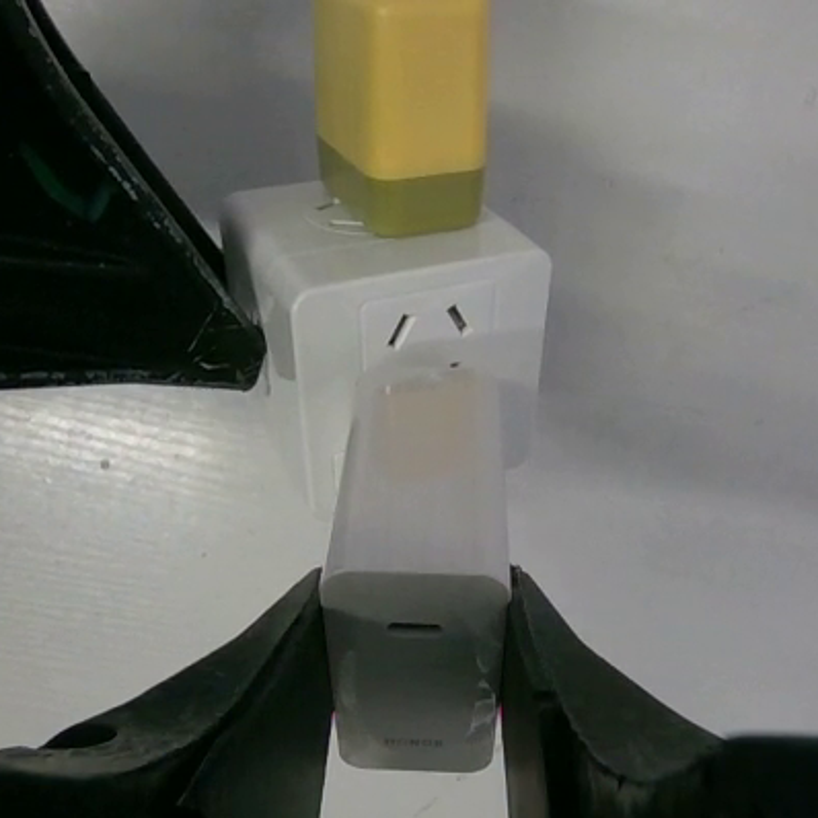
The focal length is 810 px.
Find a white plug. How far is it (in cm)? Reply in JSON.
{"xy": [344, 299], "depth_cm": 15.2}
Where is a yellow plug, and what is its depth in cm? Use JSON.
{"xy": [399, 62], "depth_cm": 13.9}
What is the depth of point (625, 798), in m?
0.042
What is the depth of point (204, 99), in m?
0.243
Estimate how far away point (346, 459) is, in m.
0.141
